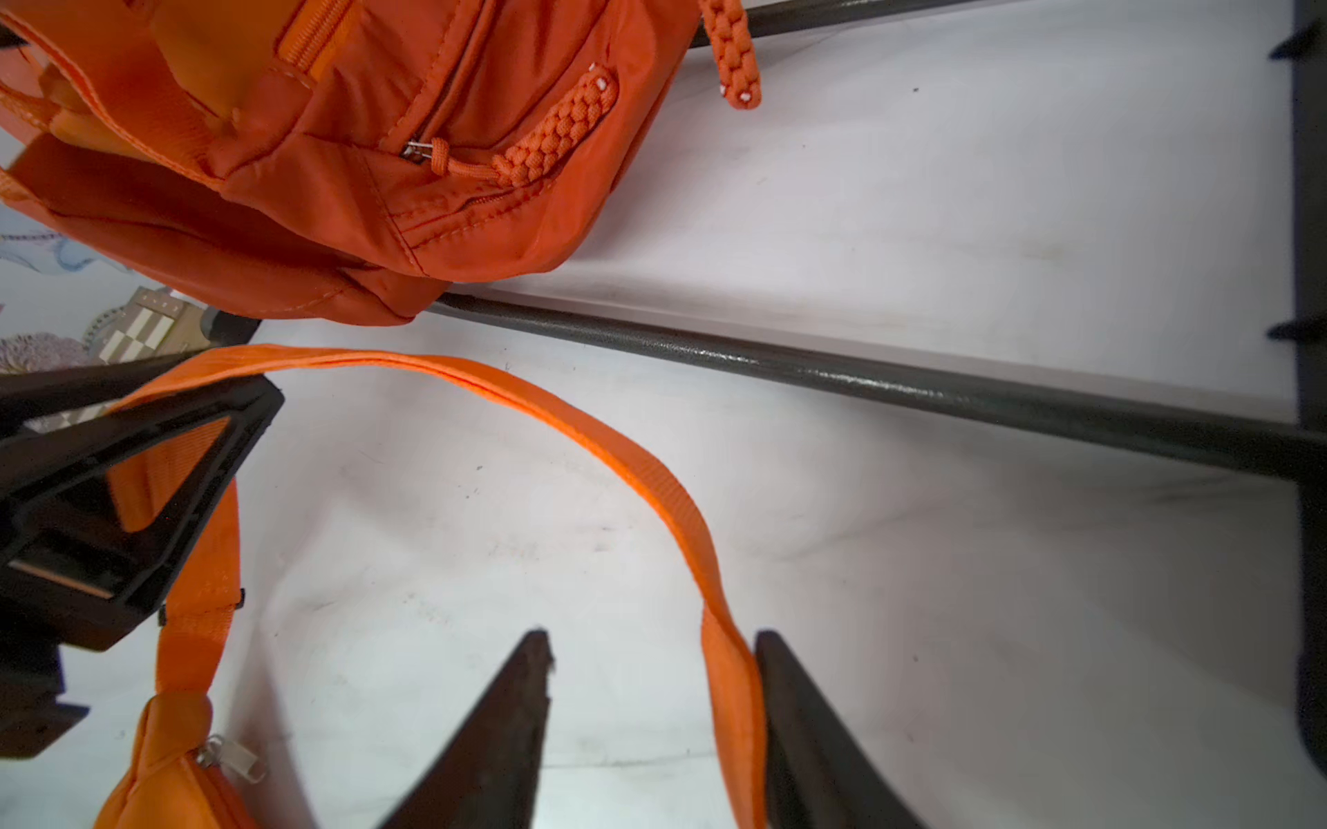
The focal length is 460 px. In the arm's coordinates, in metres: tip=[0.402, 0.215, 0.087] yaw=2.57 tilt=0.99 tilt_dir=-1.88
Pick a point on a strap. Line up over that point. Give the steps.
Strap: at (121, 79)
Where the gripper would land: (730, 660)
Offset right in the image ~ -0.128 m
Offset up in the image ~ 0.134 m
Image right, in the arm's axes = (cos(yaw), sin(yaw)) = (cos(2.57), sin(2.57)) = (-0.841, 0.541)
Image up, in the arm's axes = (-sin(yaw), cos(yaw)) = (-0.541, -0.841)
Move = offset right * image right + offset up * image up = -0.128 * (-0.841, 0.541) + 0.134 * (-0.541, -0.841) = (0.035, -0.182) m
Target = tip + move = (0.402, 0.215) + (0.035, -0.182) = (0.437, 0.033) m
Distance to move = sqrt(0.035**2 + (-0.182)**2) = 0.185 m
Already lined up (within 0.02 m)? 0.185 >= 0.02, so no
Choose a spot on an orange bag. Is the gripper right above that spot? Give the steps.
Orange bag: at (306, 157)
Where the gripper would land: (730, 660)
Offset right in the image ~ -0.111 m
Offset up in the image ~ 0.144 m
Image right, in the arm's axes = (cos(yaw), sin(yaw)) = (cos(2.57), sin(2.57)) = (-0.841, 0.541)
Image up, in the arm's axes = (-sin(yaw), cos(yaw)) = (-0.541, -0.841)
Move = offset right * image right + offset up * image up = -0.111 * (-0.841, 0.541) + 0.144 * (-0.541, -0.841) = (0.015, -0.181) m
Target = tip + move = (0.402, 0.215) + (0.015, -0.181) = (0.417, 0.034) m
Distance to move = sqrt(0.015**2 + (-0.181)**2) = 0.182 m
Lined up (within 0.02 m)? 0.182 >= 0.02, so no
